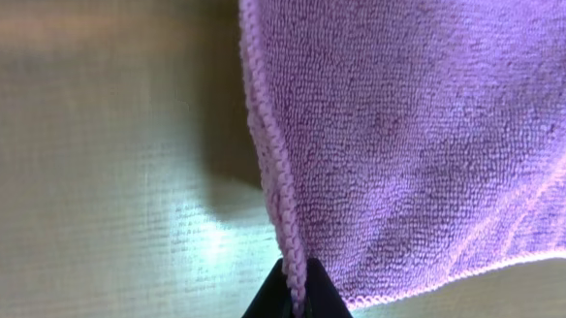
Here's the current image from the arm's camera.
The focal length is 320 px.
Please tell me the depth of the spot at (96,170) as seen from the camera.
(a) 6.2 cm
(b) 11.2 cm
b
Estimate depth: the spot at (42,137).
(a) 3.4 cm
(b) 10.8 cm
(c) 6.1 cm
b
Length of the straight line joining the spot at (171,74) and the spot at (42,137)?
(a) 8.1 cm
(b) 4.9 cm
b
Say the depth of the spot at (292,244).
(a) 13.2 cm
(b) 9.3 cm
b
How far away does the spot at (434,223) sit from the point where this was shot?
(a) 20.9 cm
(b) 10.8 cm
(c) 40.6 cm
b
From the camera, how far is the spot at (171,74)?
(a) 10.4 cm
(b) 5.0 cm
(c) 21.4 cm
a
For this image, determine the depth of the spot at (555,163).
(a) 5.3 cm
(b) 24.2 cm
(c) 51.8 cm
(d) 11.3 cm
d
